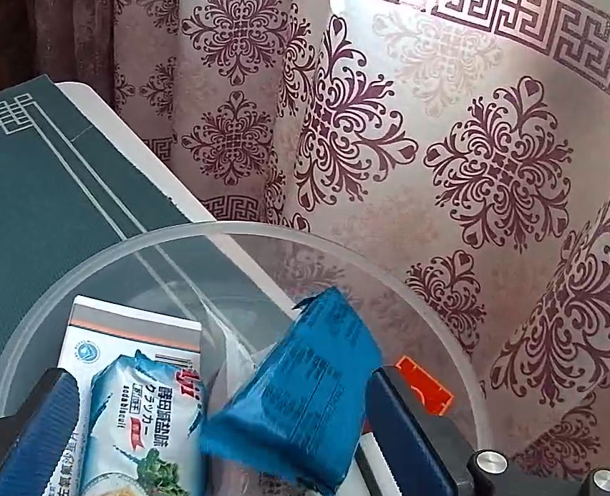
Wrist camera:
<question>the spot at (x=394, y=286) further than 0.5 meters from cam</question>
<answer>No.</answer>
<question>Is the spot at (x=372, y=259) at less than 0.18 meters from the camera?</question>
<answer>No.</answer>
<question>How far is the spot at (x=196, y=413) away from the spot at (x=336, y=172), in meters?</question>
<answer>0.206</answer>
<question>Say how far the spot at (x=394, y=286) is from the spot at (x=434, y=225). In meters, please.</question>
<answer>0.133</answer>
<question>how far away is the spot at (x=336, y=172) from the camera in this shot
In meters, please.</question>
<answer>0.311</answer>
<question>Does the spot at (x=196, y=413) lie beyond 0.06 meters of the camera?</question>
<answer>Yes.</answer>
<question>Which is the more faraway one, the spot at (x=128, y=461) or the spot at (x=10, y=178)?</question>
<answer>spot at (x=10, y=178)</answer>
